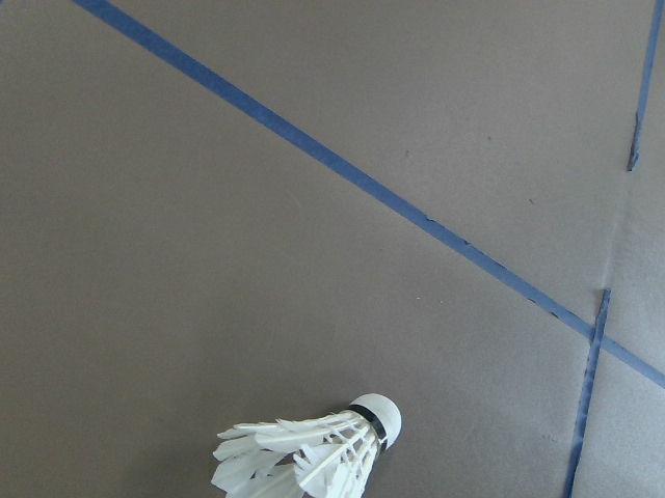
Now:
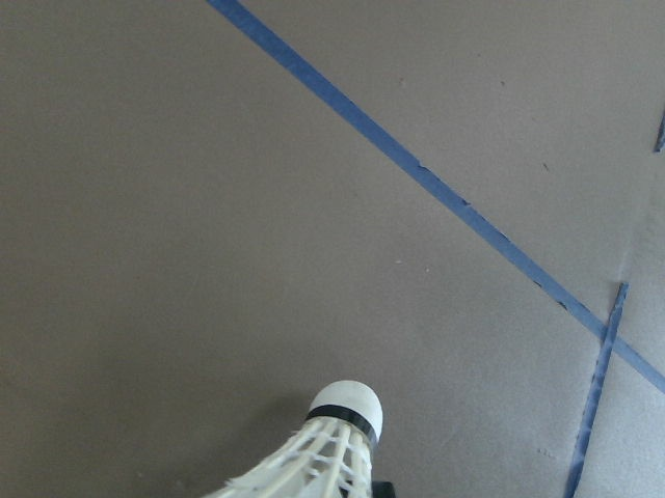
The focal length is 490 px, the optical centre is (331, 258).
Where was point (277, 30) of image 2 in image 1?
[344, 163]
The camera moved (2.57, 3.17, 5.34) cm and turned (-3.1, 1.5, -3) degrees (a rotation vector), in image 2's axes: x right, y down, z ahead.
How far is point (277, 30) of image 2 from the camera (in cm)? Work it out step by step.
Match in image 1: (344, 163)
Lens distortion: small
With the camera's turn undone = (344, 163) rotated by (3.1, -1.5, 3) degrees = (337, 136)
Shift in y = 136 - 30 = 106 px
Pixels from centre = 136 - 258 = -122 px
Depth = (focal length × move down - pixels from centre × move ahead) / shift = (490 × 3.17 - (-122) × 5.34) / 106 = (1553.3 - (-651.48)) / 106 = 2204.78 / 106 = 20.8 cm
